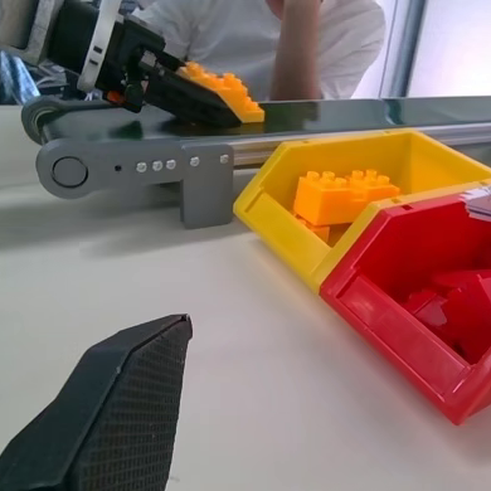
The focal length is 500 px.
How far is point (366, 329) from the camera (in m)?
0.284
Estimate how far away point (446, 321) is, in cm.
29.2
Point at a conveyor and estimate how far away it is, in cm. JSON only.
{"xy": [98, 145], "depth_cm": 34.2}
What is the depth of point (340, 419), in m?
0.265
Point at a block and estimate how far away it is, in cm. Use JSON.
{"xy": [227, 84], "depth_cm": 42.3}
